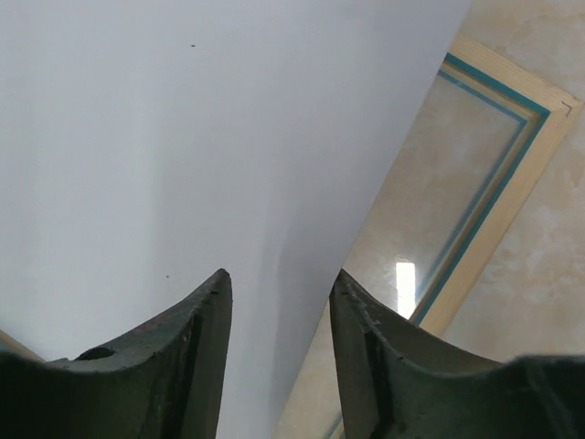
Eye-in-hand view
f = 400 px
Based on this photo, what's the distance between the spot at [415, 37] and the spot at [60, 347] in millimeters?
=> 315
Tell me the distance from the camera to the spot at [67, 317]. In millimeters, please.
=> 266
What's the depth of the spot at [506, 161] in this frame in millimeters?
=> 250
